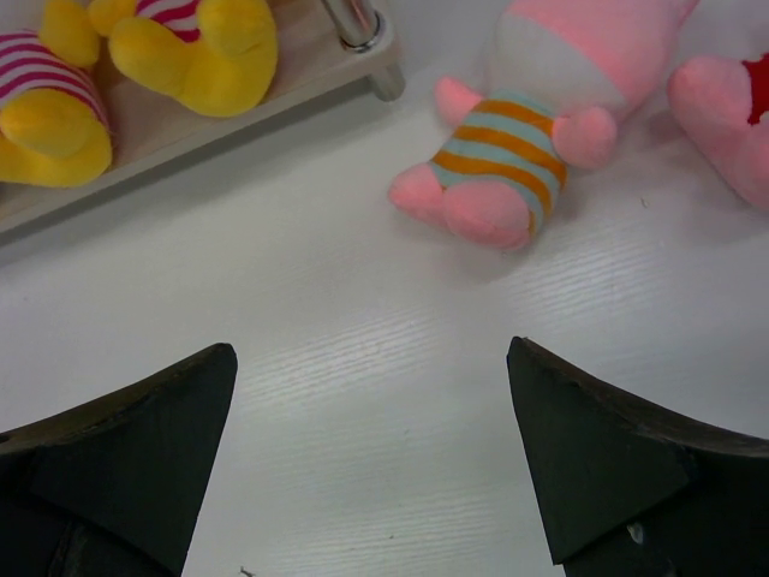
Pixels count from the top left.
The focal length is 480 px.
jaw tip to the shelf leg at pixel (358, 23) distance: 22 centimetres
